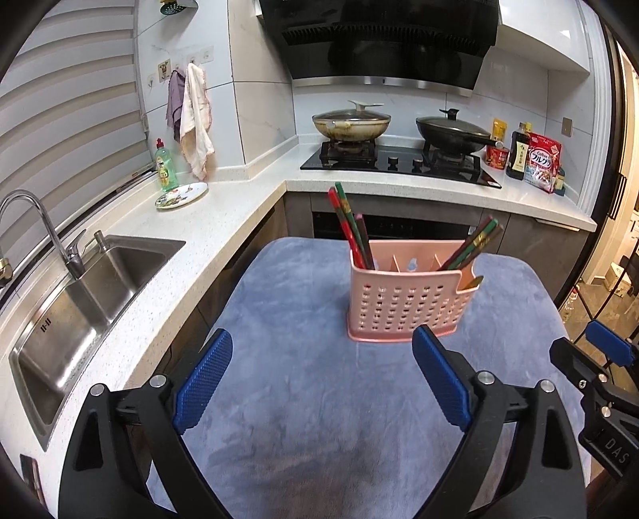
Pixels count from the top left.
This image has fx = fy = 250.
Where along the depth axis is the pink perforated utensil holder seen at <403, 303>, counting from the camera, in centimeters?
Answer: 30.1 centimeters
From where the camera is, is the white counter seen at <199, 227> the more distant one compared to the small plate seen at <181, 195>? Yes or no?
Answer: no
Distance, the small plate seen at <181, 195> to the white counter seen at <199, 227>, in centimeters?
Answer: 28.8 centimeters
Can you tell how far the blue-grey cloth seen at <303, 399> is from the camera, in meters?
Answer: 0.291 meters
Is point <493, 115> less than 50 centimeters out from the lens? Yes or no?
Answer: no
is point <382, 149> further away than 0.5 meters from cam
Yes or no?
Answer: yes
